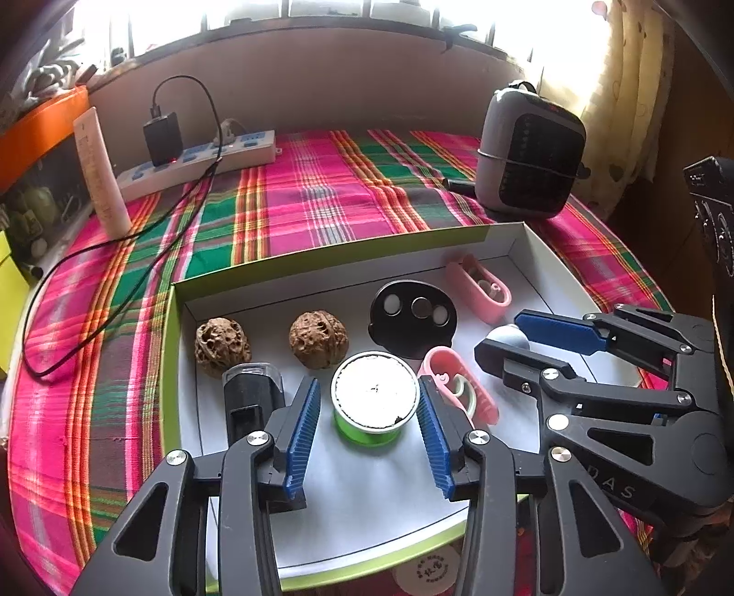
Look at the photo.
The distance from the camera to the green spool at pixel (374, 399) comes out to 10.2cm.
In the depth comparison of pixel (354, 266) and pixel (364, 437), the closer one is pixel (364, 437).
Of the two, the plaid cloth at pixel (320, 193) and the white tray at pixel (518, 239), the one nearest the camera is the white tray.
